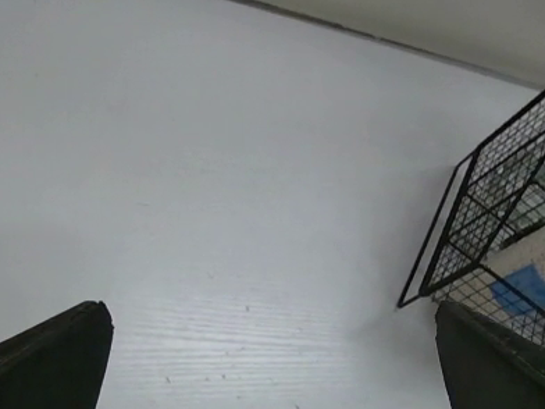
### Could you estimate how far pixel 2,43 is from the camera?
approximately 0.483 m

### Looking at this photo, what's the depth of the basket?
approximately 0.468 m

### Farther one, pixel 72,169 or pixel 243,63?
pixel 243,63

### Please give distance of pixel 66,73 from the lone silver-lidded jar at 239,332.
No lone silver-lidded jar in view, so I can't say.

